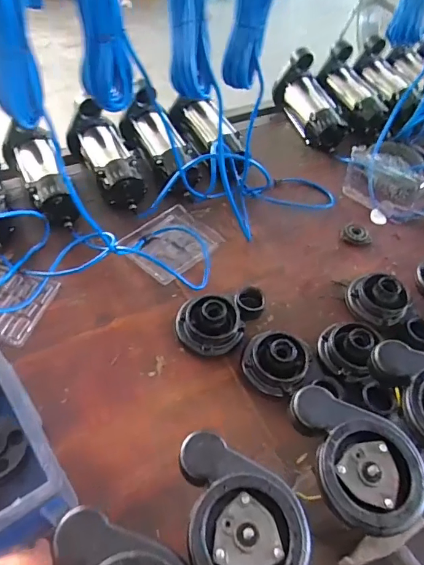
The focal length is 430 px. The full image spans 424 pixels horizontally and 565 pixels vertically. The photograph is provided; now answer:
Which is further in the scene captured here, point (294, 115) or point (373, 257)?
point (294, 115)

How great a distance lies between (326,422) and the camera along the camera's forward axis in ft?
1.654

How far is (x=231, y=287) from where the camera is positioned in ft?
2.747

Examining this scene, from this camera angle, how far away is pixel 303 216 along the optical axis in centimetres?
100.3

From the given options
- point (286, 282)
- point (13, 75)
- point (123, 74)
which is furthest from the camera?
point (286, 282)

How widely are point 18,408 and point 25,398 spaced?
0.014 metres

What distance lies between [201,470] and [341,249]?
627 millimetres

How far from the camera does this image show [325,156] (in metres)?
1.146

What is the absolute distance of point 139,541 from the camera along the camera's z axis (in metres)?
0.419

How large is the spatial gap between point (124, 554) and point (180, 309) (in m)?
0.417

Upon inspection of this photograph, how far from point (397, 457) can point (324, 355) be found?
262mm

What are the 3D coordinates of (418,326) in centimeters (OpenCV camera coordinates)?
(36.8, 7.8, 77.4)

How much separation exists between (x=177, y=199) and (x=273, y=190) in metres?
0.230

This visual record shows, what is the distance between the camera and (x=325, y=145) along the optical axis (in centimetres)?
114.3

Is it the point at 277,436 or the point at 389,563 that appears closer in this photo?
the point at 389,563

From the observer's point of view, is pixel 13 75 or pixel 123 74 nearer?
pixel 13 75

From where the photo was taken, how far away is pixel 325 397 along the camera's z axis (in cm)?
52.6

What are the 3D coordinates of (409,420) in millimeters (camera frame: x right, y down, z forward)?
(238, 167, 525)

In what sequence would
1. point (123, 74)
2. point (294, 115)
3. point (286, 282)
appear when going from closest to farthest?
1. point (123, 74)
2. point (286, 282)
3. point (294, 115)

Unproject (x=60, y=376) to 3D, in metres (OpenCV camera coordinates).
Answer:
(-0.244, 0.151, 0.700)

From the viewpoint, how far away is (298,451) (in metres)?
0.657

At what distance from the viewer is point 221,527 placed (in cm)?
43.4

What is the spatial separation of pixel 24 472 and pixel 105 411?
0.138m
